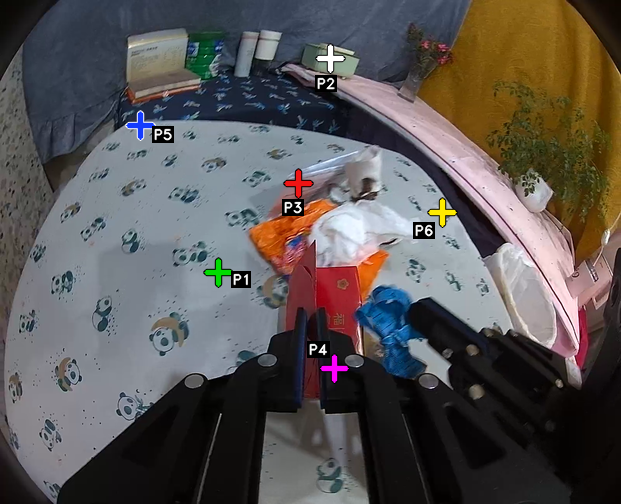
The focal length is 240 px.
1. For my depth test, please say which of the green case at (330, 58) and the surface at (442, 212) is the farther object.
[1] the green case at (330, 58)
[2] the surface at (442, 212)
1
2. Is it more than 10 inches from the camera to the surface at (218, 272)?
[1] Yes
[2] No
2
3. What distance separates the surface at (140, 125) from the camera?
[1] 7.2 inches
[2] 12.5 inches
2
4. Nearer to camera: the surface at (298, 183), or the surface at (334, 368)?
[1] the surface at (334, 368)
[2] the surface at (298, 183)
1
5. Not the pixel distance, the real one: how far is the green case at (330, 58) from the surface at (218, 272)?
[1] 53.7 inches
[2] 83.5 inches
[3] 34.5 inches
3
